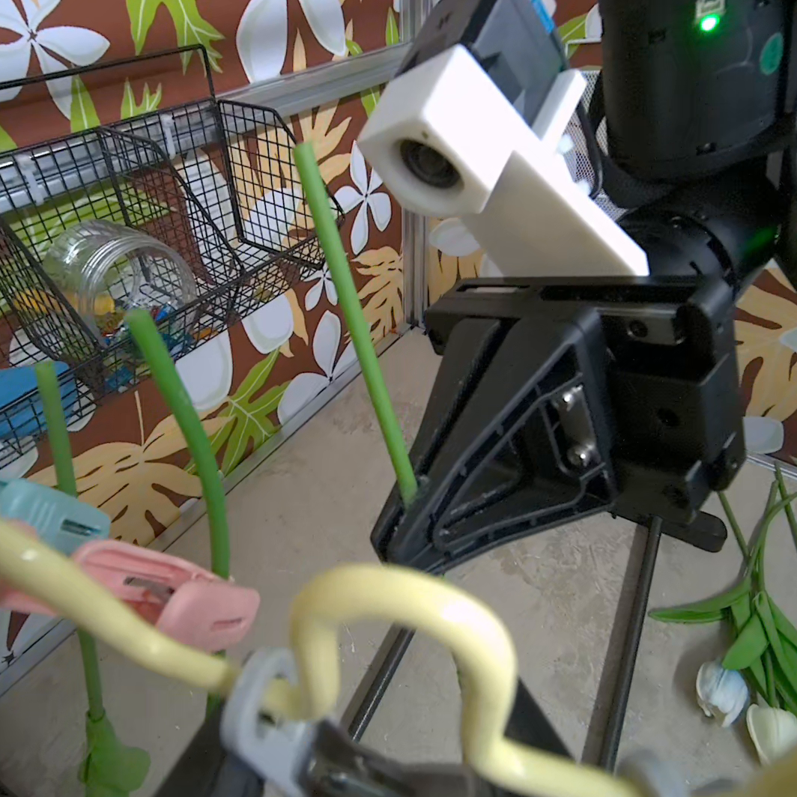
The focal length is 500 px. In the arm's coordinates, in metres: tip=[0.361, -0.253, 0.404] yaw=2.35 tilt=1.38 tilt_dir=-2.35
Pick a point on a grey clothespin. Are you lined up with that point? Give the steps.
Grey clothespin: pixel (287, 738)
Spot straight below the gripper: below the image
Gap right in the image ≈ -0.013 m
Gap up in the image ≈ -0.015 m (measured parallel to the ground, though from here the point appears above the landing spot)
Image right, in the arm's axes = (cos(yaw), sin(yaw)) = (cos(2.35), sin(2.35)) = (-0.703, 0.711)
Image up, in the arm's axes = (-sin(yaw), cos(yaw)) = (-0.711, -0.703)
Move = gap right × image right + gap up × image up = -0.013 × (-0.703, 0.711) + (-0.015) × (-0.711, -0.703) = (0.020, 0.001) m
New position = tip + move = (0.361, -0.253) + (0.020, 0.001) = (0.381, -0.252) m
Distance to move = √(0.020² + 0.001²) = 0.02002 m
Lined up (within 0.02 m)? 0.02002 ≥ 0.02, so no
